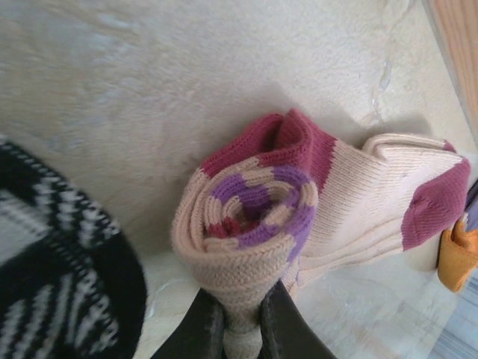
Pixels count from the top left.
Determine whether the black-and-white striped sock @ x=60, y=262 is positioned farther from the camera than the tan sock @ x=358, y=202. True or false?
False.

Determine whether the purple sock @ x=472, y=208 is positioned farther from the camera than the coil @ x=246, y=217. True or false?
True.

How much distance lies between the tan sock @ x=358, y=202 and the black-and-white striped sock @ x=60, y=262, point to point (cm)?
~11.3cm.

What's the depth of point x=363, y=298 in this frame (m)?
~0.235m.

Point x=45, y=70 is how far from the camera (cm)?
~6.6cm.

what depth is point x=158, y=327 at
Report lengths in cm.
~11.4cm.

